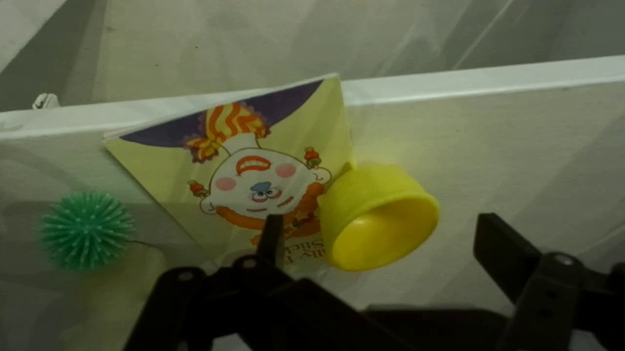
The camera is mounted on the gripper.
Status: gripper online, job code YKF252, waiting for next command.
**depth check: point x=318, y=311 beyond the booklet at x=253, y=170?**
nope

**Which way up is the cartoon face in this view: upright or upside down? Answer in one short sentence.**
The cartoon face is upside down.

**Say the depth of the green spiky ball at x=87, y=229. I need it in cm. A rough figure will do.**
16

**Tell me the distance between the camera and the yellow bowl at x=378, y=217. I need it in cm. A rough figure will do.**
18

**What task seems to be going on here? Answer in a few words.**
Picking up a yellow cup

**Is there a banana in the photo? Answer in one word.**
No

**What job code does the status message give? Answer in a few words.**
YKF252

